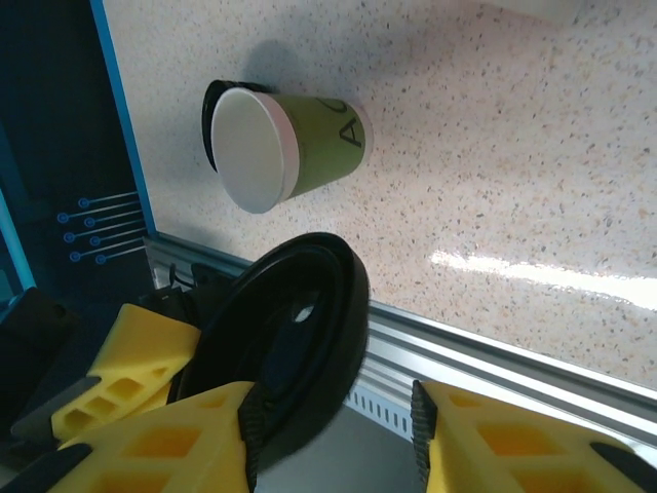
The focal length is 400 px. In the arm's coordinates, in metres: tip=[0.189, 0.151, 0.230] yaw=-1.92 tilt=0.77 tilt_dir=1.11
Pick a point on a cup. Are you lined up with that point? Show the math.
Cup: at (281, 146)
Spot straight below the gripper: (589, 206)
Error right in the picture: about -0.155 m
Error up in the picture: about 0.033 m
Picture right, in the arm's axes = (cos(yaw), sin(yaw)) = (cos(-1.92), sin(-1.92)) = (-0.342, -0.940)
Picture up, in the arm's axes = (-sin(yaw), cos(yaw)) = (0.940, -0.342)
Move = error right * picture right + error up * picture up = -0.155 * (-0.342, -0.940) + 0.033 * (0.940, -0.342) = (0.084, 0.134) m
New position = tip + move = (0.189, 0.151) + (0.084, 0.134) = (0.273, 0.285) m
Distance to move = sqrt(0.084^2 + 0.134^2) = 0.158 m
Lined up (within 0.02 m)? 0.158 >= 0.02, so no
